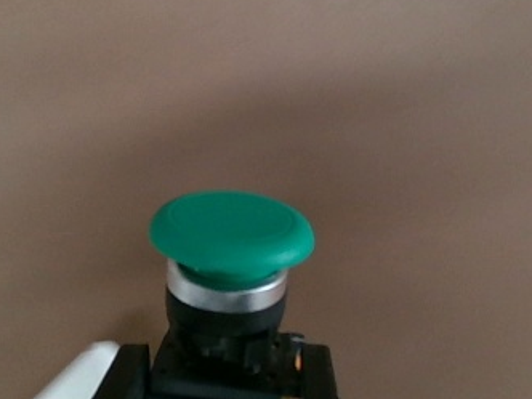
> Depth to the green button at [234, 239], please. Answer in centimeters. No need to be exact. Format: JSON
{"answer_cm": 14}
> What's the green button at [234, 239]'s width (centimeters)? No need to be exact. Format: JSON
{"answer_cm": 4}
